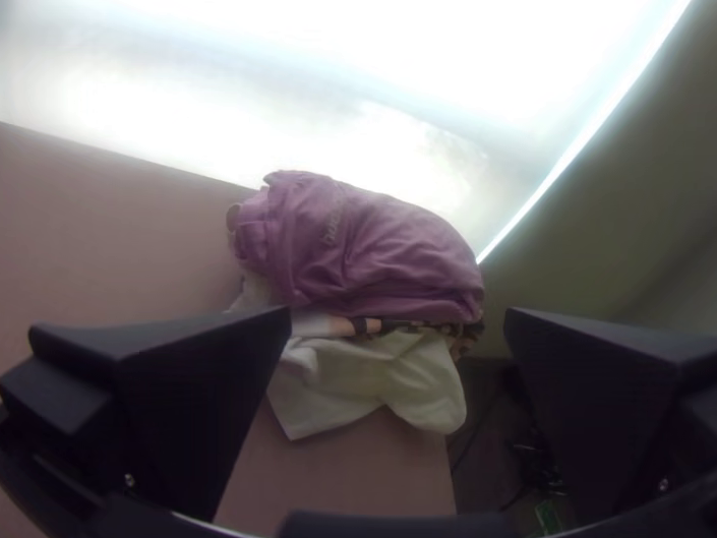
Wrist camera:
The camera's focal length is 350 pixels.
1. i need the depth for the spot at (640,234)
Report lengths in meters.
Approx. 0.856 m.
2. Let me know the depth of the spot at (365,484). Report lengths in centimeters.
Approx. 34.7 cm.
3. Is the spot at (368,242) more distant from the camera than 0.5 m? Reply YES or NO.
NO.
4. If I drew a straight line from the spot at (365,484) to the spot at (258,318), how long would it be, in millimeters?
Approx. 349 mm.
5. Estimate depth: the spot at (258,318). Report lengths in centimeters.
Approx. 9.1 cm.
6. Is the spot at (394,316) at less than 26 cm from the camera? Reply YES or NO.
NO.
